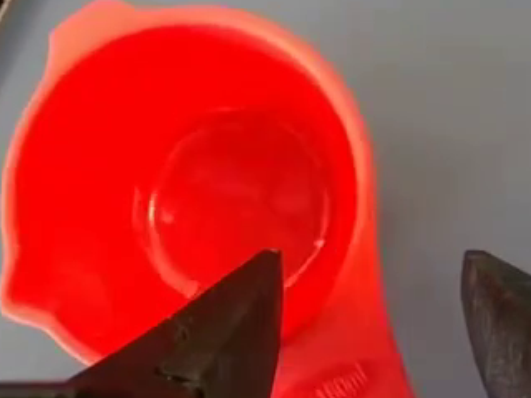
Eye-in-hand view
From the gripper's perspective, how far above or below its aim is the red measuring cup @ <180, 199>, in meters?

up: 0.005 metres

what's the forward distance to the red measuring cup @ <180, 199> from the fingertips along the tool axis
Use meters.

around 0.027 metres

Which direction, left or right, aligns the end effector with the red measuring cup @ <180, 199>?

left

